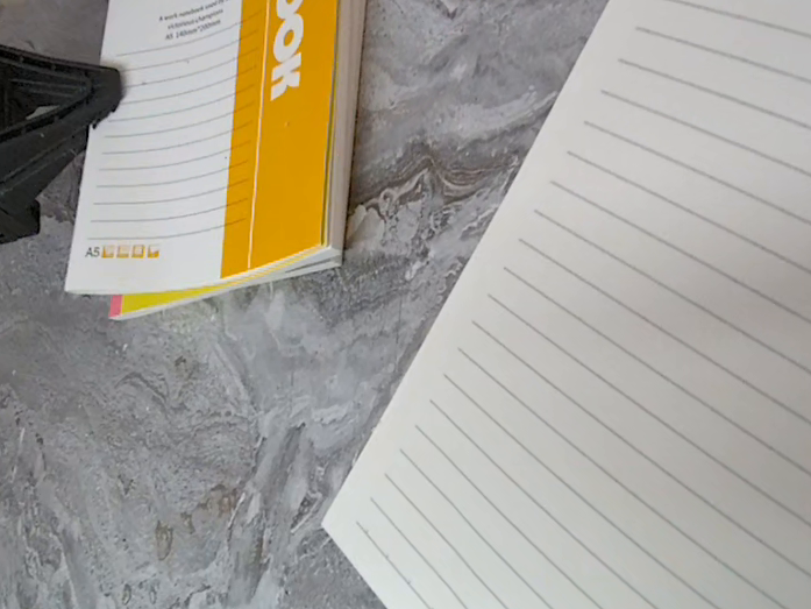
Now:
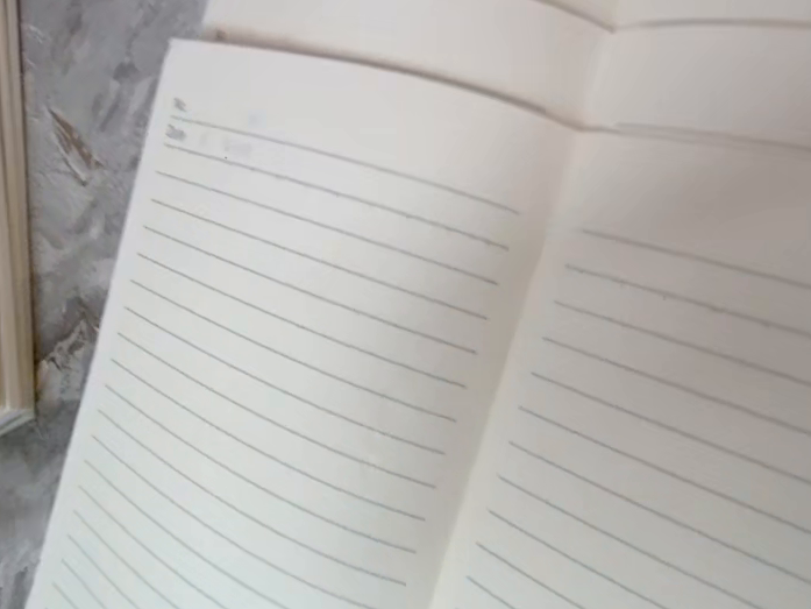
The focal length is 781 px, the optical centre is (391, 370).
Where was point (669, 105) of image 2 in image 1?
out of view
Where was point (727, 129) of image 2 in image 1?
out of view
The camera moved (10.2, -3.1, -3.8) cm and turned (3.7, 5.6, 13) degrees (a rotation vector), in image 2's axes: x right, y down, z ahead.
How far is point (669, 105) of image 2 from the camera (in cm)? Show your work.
In image 1: out of view, so can't triangulate
Estimated depth ≈ 18.4 cm
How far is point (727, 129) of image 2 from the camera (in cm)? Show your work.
In image 1: out of view, so can't triangulate
Estimated depth ≈ 17.5 cm
